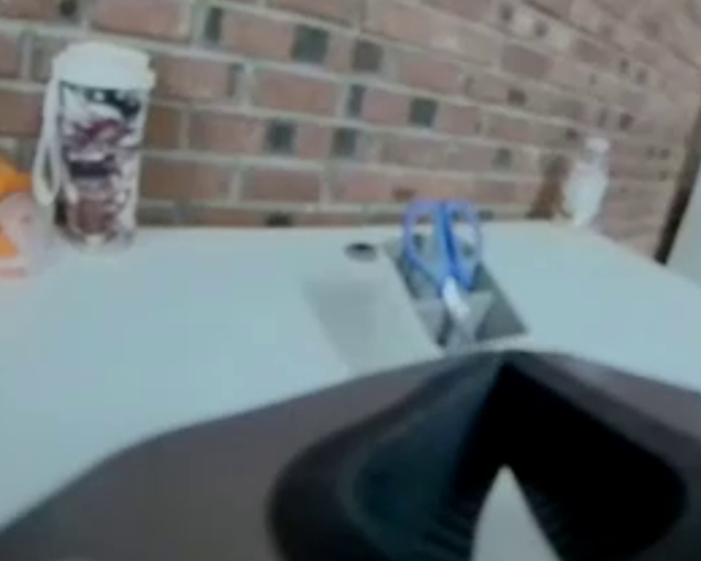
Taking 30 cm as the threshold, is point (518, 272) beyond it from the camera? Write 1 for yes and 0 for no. 1
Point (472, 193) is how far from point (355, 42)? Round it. 32 cm.
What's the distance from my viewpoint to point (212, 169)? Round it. 49 cm.
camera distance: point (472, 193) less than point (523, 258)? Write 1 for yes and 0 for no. 0
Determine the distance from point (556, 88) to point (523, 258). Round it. 32 cm.
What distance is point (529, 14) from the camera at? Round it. 50 cm.
